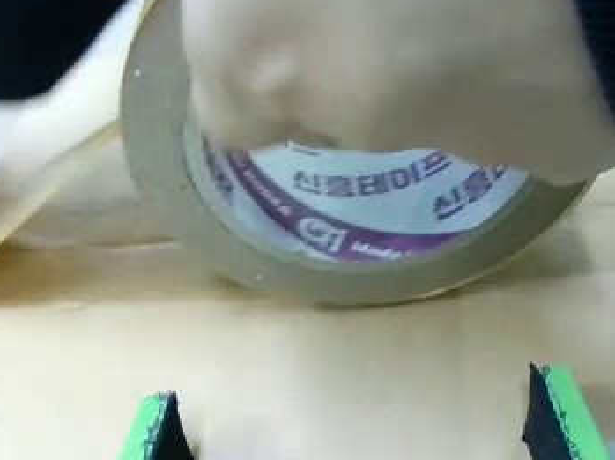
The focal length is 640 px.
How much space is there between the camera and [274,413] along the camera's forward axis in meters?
0.153

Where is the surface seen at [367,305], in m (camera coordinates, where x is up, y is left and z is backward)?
(-0.020, -0.016, -0.170)

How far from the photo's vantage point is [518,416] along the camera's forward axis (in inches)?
5.60

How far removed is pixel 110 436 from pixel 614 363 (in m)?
0.129

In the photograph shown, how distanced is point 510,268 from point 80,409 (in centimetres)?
12.3

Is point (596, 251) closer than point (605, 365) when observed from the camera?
No

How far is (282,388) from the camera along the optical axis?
15.7cm

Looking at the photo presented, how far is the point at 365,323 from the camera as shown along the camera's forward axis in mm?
168

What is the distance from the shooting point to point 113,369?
0.554ft

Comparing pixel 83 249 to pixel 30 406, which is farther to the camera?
pixel 83 249

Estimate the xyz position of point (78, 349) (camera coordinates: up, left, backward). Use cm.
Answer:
(-3.4, 6.6, -17.5)

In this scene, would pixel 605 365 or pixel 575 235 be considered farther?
pixel 575 235

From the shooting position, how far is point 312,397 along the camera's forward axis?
0.155 meters

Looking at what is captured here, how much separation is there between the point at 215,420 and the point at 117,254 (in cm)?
6.9

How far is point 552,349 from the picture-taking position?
0.500 feet

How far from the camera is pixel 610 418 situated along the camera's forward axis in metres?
0.138

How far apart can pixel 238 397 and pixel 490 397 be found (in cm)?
6.2
